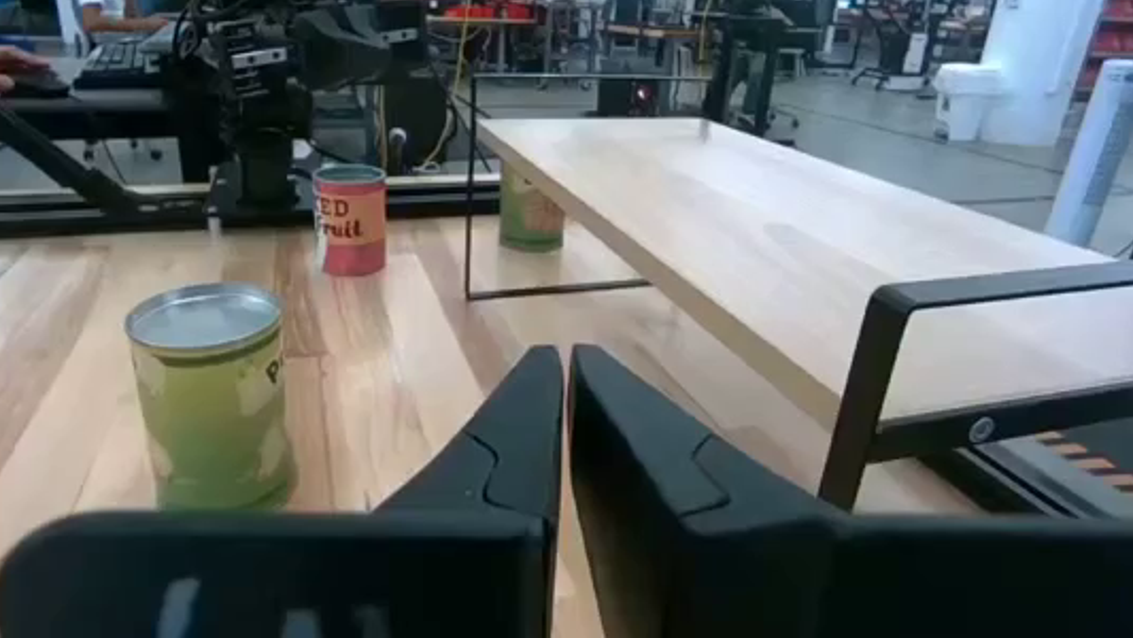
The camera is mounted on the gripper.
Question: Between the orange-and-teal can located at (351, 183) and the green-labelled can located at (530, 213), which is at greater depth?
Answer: That would be the green-labelled can.

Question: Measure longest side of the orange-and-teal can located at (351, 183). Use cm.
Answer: Looks like 10 centimeters.

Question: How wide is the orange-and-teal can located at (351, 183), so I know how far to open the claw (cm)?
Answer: Around 6 centimeters, I'd say.

